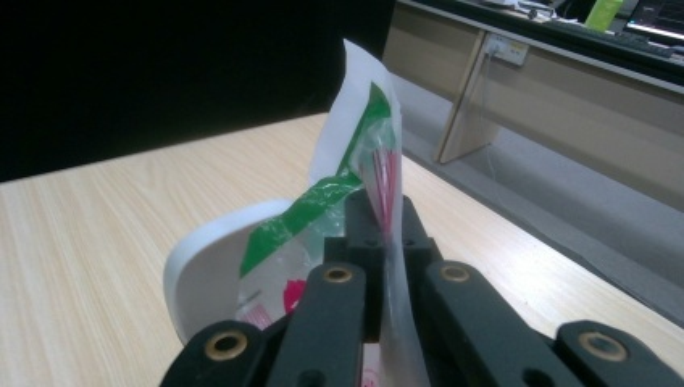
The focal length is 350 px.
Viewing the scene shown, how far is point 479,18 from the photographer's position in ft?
4.866

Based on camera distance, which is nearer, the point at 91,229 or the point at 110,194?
the point at 91,229

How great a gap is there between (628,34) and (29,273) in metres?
2.092

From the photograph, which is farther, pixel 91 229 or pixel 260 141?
pixel 260 141

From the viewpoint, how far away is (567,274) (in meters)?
0.420

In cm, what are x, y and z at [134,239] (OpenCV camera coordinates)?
(-21.0, 4.7, 35.4)

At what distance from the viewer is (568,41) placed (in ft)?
4.188

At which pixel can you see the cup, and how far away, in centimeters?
(208, 266), 13.9 centimeters

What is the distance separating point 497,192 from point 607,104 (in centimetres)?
65.7

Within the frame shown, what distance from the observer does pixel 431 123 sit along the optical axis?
2246 millimetres

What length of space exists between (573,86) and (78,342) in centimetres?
168.1

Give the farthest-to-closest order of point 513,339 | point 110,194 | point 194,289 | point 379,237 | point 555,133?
point 555,133, point 110,194, point 194,289, point 379,237, point 513,339

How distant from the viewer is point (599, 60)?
48.37 inches

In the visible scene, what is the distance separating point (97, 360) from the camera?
0.259 meters

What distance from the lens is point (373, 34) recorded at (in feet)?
4.046

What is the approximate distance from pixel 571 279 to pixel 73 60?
871 millimetres

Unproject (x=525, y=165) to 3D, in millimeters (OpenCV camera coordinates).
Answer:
(1135, -174, 2159)

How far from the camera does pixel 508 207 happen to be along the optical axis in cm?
177.7
